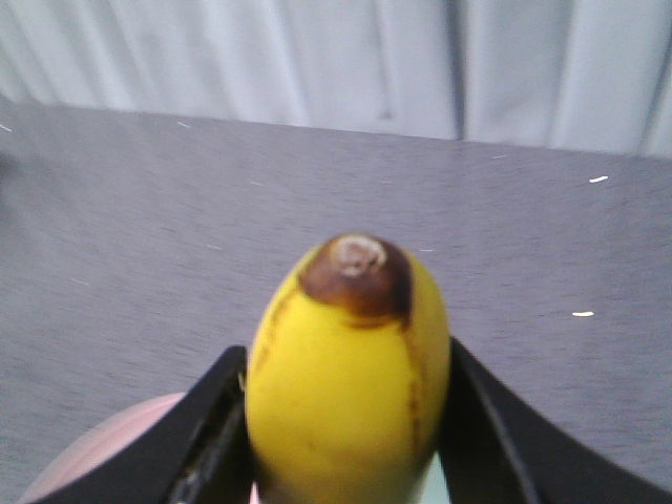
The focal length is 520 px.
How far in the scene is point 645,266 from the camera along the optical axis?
0.444 metres

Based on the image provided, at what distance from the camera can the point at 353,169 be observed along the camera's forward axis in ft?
2.079

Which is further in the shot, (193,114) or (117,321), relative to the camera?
(193,114)

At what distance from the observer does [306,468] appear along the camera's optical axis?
0.068 metres

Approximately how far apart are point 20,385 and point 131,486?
0.489 meters

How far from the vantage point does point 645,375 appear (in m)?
0.371

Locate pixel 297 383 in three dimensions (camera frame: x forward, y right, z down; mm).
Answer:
(85, -6, 24)

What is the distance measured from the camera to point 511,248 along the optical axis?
0.486m

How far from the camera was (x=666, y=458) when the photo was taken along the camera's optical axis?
1.072 ft

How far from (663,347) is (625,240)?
0.383 feet

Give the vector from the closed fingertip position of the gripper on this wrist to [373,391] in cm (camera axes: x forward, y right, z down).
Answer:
(-3.0, 0.4, -0.7)

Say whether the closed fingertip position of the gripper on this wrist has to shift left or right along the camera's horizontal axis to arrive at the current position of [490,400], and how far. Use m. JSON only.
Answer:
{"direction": "right", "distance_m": 0.023}

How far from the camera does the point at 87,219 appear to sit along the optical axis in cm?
65.6

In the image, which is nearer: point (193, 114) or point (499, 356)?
point (499, 356)

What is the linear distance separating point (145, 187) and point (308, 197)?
9.30 inches

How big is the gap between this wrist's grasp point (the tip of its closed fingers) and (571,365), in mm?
326

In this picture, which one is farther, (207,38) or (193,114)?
(193,114)

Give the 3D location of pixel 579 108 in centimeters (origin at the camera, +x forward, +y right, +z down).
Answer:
(54.6, 25.8, -13.7)

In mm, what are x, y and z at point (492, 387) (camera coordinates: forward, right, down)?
(90, 28, 26)

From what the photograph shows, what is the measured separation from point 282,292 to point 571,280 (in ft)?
1.345

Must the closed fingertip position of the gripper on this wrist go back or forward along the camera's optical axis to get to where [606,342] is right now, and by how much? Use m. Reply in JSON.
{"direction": "forward", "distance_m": 0.278}

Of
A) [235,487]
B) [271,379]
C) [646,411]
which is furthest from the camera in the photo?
[646,411]

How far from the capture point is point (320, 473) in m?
0.067

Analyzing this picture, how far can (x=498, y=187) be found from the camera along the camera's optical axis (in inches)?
21.98

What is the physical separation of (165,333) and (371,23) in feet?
1.304

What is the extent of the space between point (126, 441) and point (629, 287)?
0.416 m

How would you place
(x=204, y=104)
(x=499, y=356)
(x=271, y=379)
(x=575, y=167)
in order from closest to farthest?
(x=271, y=379)
(x=499, y=356)
(x=575, y=167)
(x=204, y=104)
